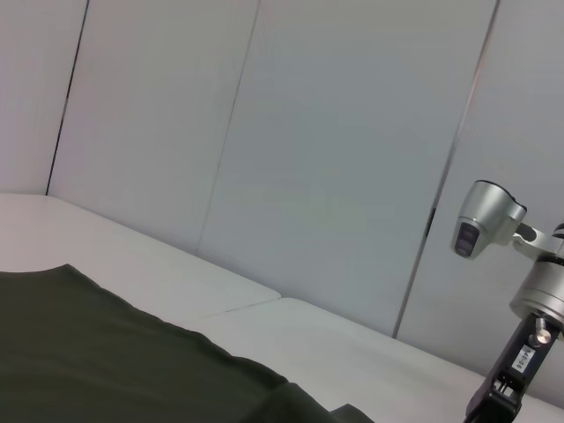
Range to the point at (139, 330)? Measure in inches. 22.6 inches
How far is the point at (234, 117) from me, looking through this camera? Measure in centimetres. 96.3 centimetres
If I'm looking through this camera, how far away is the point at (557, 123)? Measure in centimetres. 73.4 centimetres
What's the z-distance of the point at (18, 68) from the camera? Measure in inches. 39.9 inches
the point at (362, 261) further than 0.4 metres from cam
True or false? true
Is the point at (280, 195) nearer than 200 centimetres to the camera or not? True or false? true
